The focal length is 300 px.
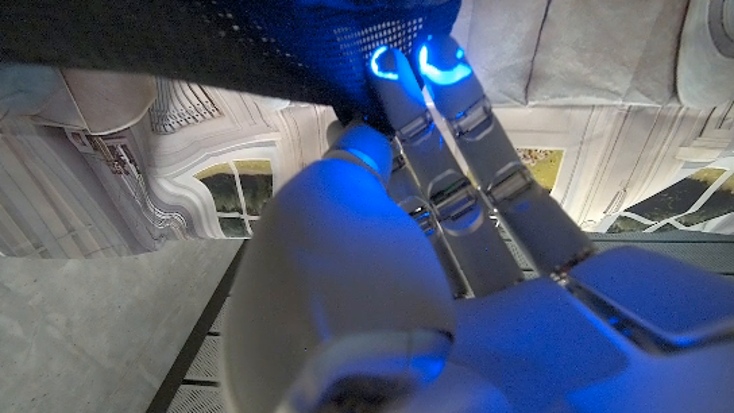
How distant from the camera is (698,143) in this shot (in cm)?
44.0

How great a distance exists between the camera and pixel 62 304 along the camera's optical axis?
0.869m

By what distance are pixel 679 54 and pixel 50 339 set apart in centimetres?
146.8

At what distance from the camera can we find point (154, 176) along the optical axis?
59.5cm

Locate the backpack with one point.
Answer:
(184, 27)

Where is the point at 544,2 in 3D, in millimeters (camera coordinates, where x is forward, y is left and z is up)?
(405, -236, 248)

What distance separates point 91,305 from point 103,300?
3.9cm

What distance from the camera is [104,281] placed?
0.988 m

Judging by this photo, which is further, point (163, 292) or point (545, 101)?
point (163, 292)

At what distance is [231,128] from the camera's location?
0.551m

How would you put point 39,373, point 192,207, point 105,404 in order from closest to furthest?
point 192,207, point 39,373, point 105,404

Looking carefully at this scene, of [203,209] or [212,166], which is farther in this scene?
[203,209]

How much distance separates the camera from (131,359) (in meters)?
1.067

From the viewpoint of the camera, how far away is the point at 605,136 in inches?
18.83

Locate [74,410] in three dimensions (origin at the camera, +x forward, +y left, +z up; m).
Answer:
(0.887, 0.873, -0.565)

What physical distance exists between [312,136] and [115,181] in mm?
438

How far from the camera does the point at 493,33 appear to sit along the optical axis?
43.5cm

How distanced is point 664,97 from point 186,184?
0.840 metres
